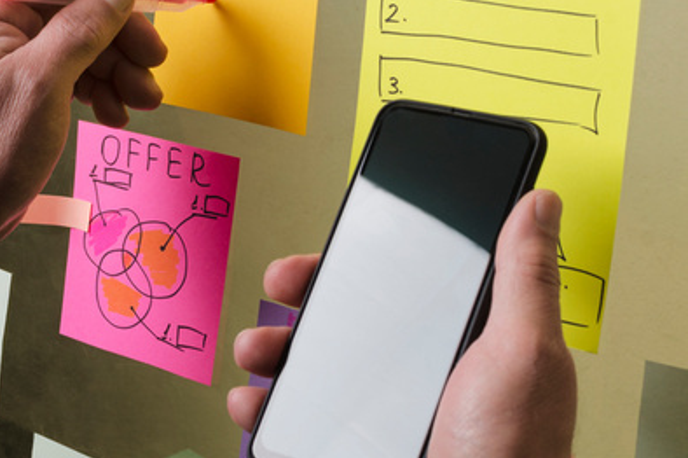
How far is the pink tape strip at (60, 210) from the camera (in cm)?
67.1
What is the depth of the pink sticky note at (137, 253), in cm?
63.4
